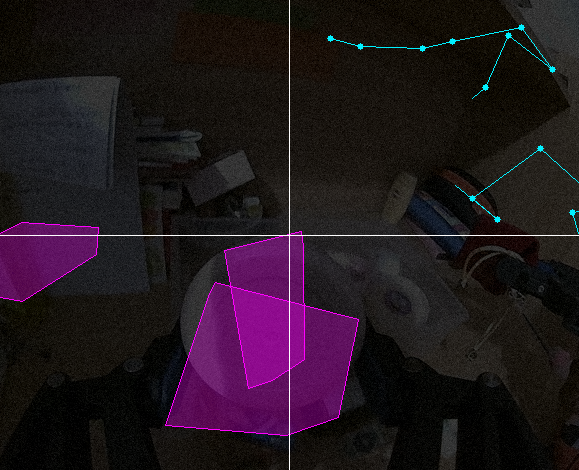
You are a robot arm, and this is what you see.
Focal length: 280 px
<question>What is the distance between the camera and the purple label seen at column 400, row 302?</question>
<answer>around 23.7 centimeters</answer>
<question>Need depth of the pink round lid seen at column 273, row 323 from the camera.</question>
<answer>around 8.2 centimeters</answer>
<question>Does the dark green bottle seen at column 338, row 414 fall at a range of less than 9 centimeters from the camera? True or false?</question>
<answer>false</answer>
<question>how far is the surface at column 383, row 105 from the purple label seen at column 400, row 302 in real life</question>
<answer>around 30.8 centimeters</answer>
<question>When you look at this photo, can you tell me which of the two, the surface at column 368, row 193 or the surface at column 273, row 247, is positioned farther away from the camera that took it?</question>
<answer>the surface at column 368, row 193</answer>
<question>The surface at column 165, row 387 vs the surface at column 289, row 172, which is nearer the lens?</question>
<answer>the surface at column 165, row 387</answer>
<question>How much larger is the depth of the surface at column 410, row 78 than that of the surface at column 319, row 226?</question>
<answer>around 7.1 centimeters</answer>
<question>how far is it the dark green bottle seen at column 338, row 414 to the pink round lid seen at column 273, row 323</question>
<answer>around 13.8 centimeters</answer>
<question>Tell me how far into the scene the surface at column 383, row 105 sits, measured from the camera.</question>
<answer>around 39.2 centimeters</answer>
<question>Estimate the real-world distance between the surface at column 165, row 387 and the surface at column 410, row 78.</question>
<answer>around 48.9 centimeters</answer>
